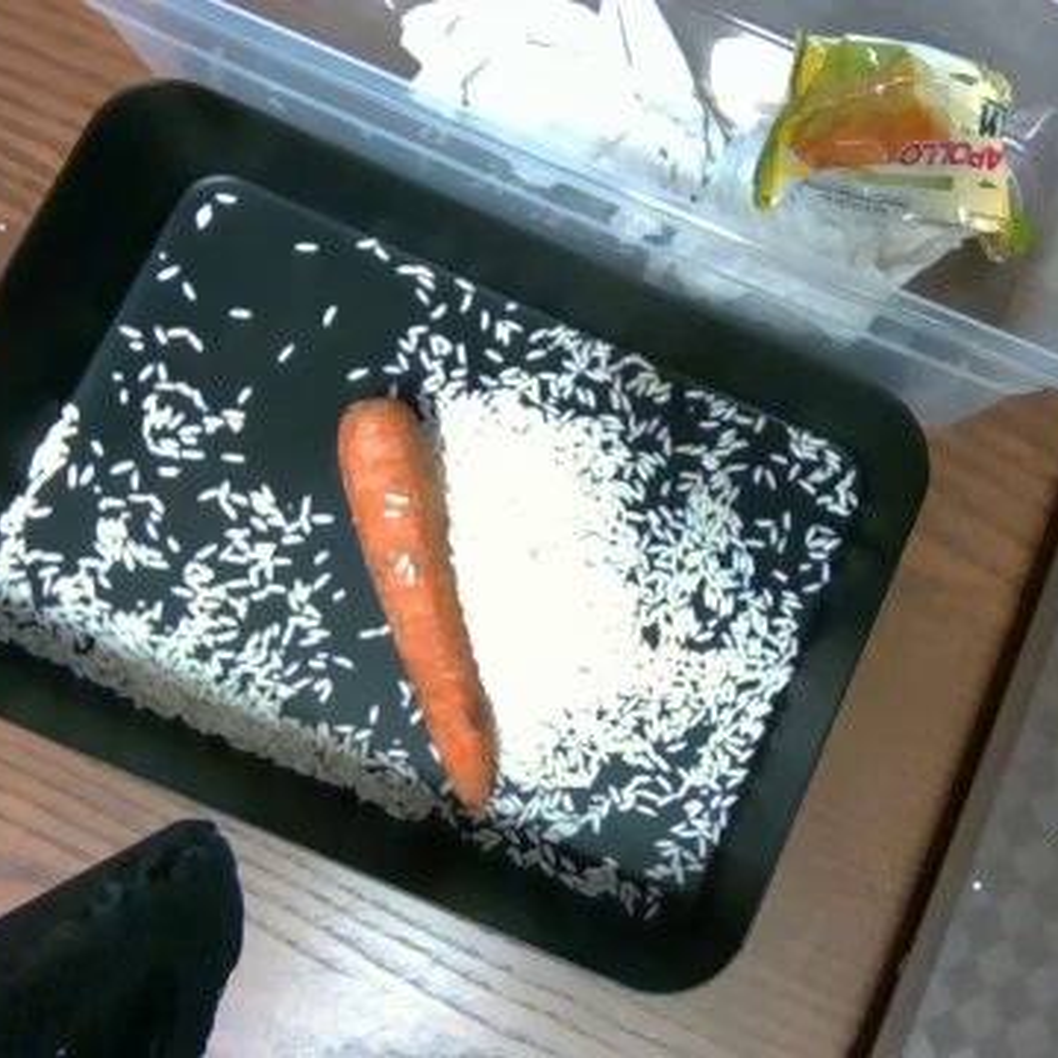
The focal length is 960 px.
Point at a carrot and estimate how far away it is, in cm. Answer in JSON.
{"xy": [389, 474], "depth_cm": 28.6}
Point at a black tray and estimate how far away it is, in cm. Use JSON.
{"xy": [174, 136], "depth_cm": 30.0}
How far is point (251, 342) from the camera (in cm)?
31.4
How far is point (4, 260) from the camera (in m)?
0.32
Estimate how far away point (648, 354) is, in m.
0.32
